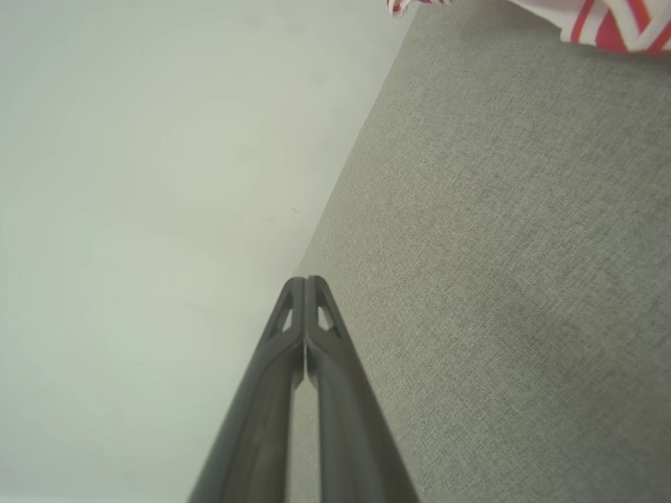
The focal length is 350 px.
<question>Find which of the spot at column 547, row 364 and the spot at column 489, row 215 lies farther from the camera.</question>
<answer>the spot at column 489, row 215</answer>
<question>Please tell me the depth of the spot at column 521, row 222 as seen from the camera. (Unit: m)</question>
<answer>around 0.186 metres</answer>
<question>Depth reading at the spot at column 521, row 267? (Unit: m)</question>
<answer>around 0.178 metres</answer>
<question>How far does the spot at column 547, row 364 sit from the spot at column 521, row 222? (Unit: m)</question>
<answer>around 0.074 metres</answer>
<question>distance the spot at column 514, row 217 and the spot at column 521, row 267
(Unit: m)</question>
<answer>around 0.029 metres</answer>
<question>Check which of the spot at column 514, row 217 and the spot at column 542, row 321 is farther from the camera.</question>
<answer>the spot at column 514, row 217</answer>
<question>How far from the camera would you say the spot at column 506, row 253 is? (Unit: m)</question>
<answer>around 0.188 metres</answer>
